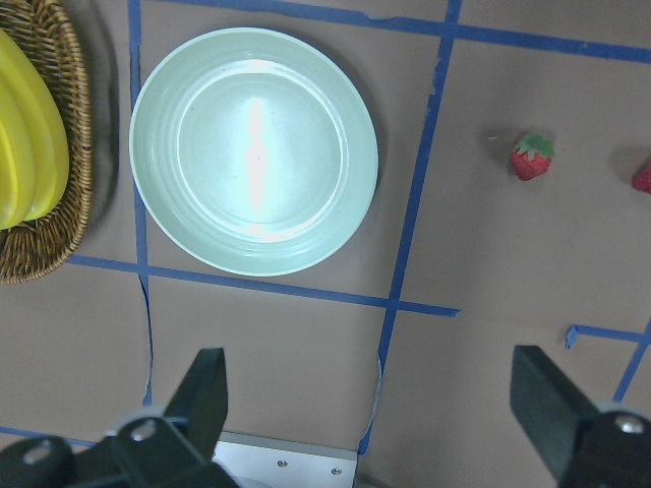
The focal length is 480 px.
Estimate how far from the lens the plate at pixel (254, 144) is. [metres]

0.385

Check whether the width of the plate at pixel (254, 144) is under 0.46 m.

yes

